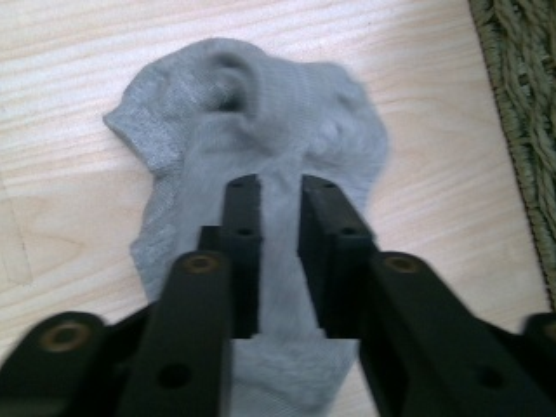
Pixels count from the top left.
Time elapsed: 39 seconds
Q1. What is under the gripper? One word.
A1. Cloth

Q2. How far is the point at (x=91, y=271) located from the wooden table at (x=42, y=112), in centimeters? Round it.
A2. 7 cm

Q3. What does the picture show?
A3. A black gripper is positioned over a crumpled grey cloth item on a light wood-grain surface.

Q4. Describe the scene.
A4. A crumpled grey piece of fabric lies on a pale surface with wood grain. The two black fingers of a gripper reach in from the bottom of the view, above the fabric. A woven, greenish-brown item is partly visible at the upper right.

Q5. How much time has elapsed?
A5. 39 seconds

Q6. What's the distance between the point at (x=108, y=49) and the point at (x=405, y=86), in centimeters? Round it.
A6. 12 cm

